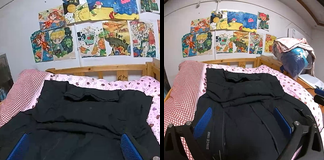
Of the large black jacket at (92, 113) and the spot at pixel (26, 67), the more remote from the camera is the spot at pixel (26, 67).
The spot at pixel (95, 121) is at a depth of 333 millimeters.
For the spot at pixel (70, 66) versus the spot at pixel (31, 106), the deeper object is the spot at pixel (70, 66).
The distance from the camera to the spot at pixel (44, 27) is 1227 millimeters.
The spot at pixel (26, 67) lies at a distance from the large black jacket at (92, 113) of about 1324 millimeters.
